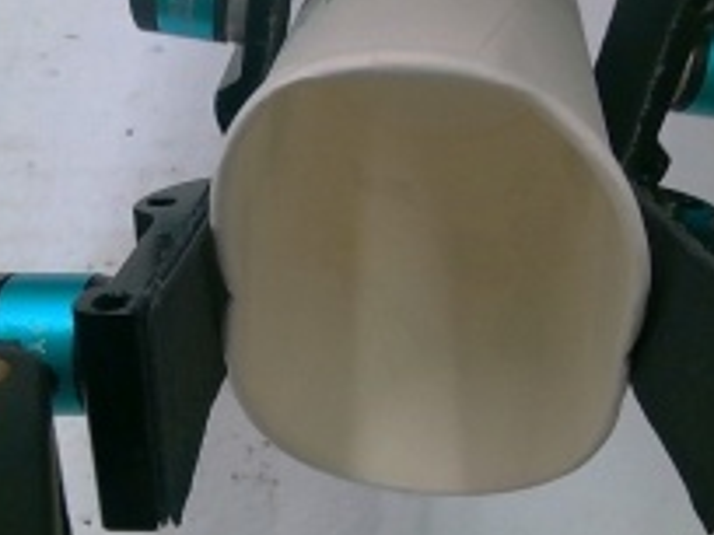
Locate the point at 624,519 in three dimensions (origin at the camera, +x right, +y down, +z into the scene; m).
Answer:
(0.076, 0.071, 0.219)

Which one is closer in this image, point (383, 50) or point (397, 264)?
point (383, 50)

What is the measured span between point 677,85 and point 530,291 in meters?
0.048

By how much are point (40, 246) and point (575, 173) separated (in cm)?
20.8

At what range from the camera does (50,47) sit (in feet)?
0.868

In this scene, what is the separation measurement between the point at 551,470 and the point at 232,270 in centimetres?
4.7

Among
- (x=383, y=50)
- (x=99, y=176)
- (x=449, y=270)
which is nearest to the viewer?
(x=383, y=50)

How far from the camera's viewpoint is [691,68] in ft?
0.375

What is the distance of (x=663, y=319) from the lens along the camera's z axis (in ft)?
0.288

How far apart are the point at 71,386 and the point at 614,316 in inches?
2.40

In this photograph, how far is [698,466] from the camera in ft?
0.272

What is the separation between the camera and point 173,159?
0.252 metres

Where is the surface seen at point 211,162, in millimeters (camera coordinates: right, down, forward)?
(-48, -35, 251)

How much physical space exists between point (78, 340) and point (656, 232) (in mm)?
66

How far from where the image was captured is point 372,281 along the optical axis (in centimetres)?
9.6

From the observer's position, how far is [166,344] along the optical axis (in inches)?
3.17

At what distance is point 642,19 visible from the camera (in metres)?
0.121

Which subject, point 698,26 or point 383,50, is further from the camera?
point 698,26

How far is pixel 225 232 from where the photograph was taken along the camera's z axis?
0.092 metres

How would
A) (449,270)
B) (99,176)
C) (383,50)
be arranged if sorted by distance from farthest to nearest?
(99,176)
(449,270)
(383,50)

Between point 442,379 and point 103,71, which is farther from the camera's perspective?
point 103,71

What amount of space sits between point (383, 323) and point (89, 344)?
3.7 centimetres

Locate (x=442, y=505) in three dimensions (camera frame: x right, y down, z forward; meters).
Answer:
(0.025, 0.068, 0.222)
